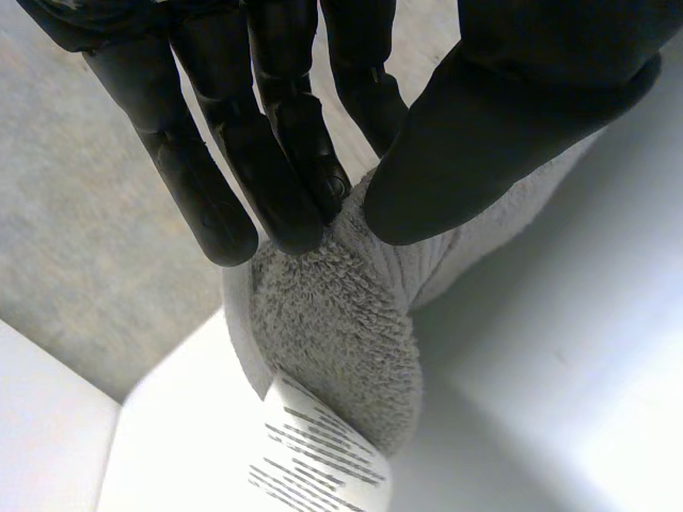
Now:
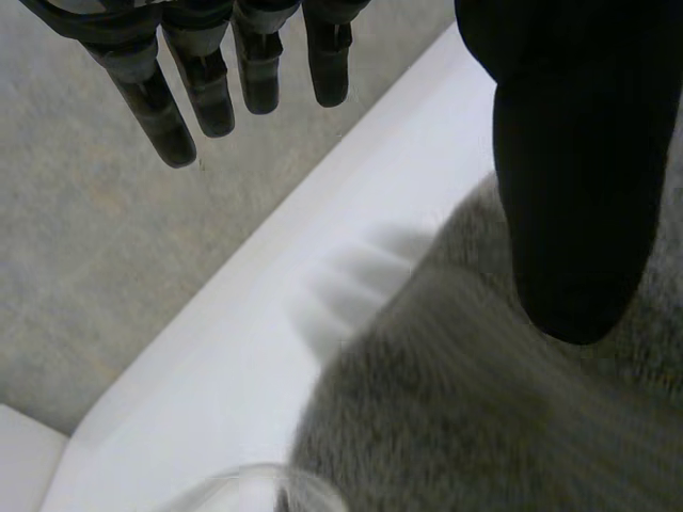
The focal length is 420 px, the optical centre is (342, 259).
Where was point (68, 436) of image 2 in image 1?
[120, 403]
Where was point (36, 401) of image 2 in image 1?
[98, 373]
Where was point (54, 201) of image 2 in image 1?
[132, 221]
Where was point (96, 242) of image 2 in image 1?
[158, 255]
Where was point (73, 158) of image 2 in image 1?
[149, 191]
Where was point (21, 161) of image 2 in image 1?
[112, 191]
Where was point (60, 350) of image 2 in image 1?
[120, 335]
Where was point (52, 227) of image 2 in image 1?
[127, 241]
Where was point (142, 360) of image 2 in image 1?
[182, 348]
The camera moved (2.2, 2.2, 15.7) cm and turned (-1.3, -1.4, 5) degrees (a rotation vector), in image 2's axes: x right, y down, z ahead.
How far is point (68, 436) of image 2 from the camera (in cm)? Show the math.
In image 1: (120, 403)
Lens distortion: small
Without the rotation = (120, 403) rotated by (1.3, 1.4, -5) degrees = (147, 409)
Disparity in x = 147 - 68 = 79 px
Pixels from centre = 147 - 342 = -195 px
Depth = (focal length * move right - pixels from centre * move ahead) / disparity = (420 * 2.2 - (-195) * 15.7) / 79 = (924 - (-3061.5)) / 79 = 3985.5 / 79 = 50.4 cm
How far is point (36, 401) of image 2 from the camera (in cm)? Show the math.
In image 1: (98, 373)
Lens distortion: small
Without the rotation = (98, 373) rotated by (1.3, 1.4, -5) degrees = (123, 381)
Disparity in x = 123 - 36 = 87 px
Pixels from centre = 123 - 342 = -219 px
Depth = (focal length * move right - pixels from centre * move ahead) / disparity = (420 * 2.2 - (-219) * 15.7) / 87 = (924 - (-3438.3)) / 87 = 4362.3 / 87 = 50.1 cm
